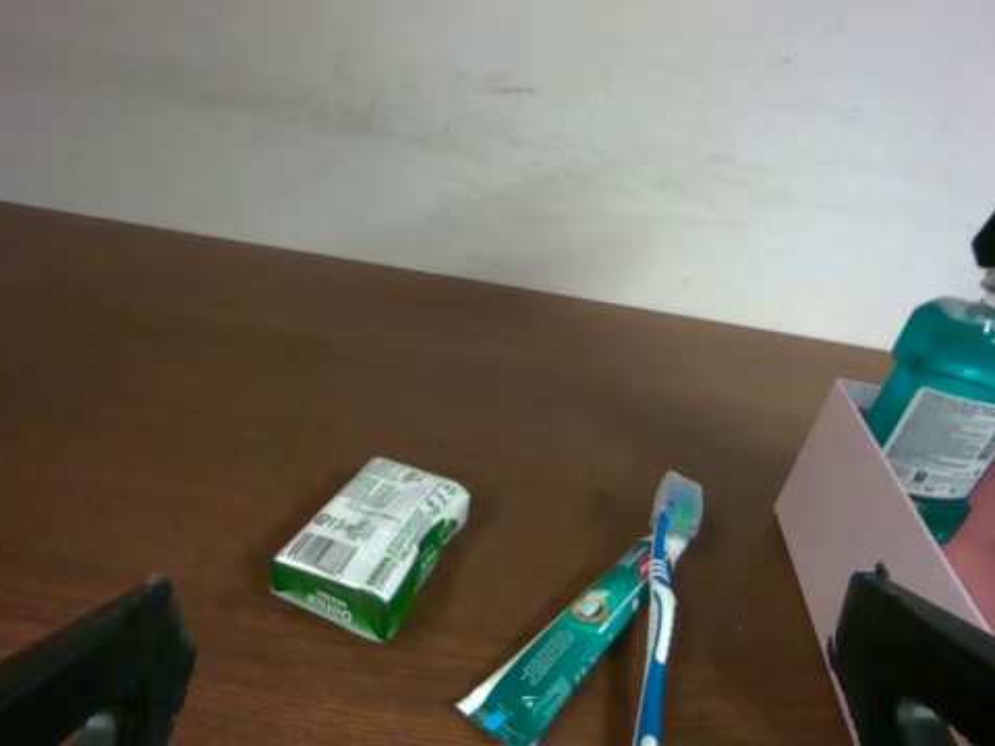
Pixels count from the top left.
Scanning the image like a line of English text, which would you come to first, the toothpaste tube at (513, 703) or the bottle at (983, 359)? the toothpaste tube
If one arm comes in from the left edge of the photo and another from the right, which arm is nearer to the bottle at (983, 359), right or left? right
Plotting raw top-origin pixel (x, y) centers on a standard y-up chart, which point sits nearer the chart's bottom, the bottle at (983, 359) or the toothpaste tube? the bottle
